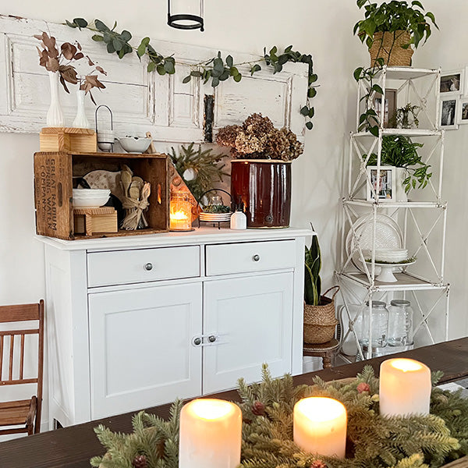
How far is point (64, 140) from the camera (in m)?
2.19
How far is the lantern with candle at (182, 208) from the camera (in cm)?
249.0
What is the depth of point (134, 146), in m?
2.37
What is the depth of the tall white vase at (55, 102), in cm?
218.8
